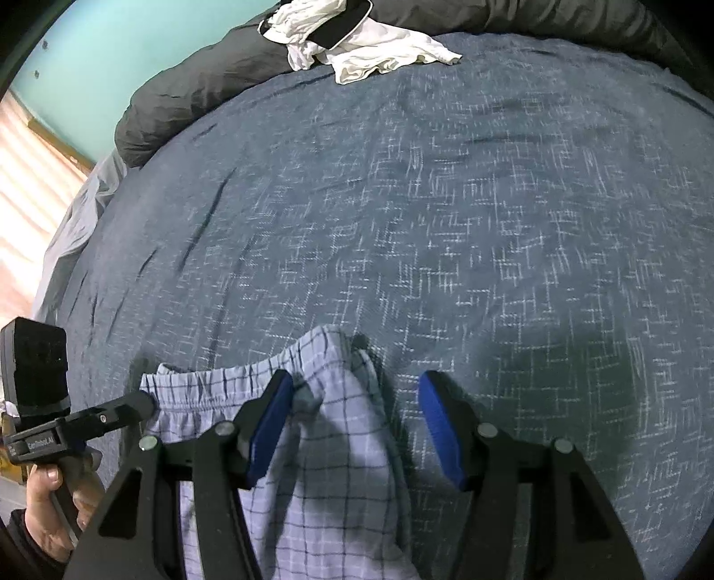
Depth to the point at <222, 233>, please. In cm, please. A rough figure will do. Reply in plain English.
From the lens, the point at <222, 233> is about 22 cm away.

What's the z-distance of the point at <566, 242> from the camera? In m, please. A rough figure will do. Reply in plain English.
In this image, the depth of the point at <566, 242> is roughly 0.11 m.

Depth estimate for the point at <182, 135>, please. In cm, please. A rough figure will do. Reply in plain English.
In camera coordinates, the point at <182, 135> has a depth of 50 cm.

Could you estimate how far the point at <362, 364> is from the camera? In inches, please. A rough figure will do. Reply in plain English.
Along the camera's viewing axis, the point at <362, 364> is 5 in out.

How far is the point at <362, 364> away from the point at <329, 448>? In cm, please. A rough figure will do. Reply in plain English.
The point at <362, 364> and the point at <329, 448> are 4 cm apart.

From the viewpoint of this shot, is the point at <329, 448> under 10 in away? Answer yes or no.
Yes.

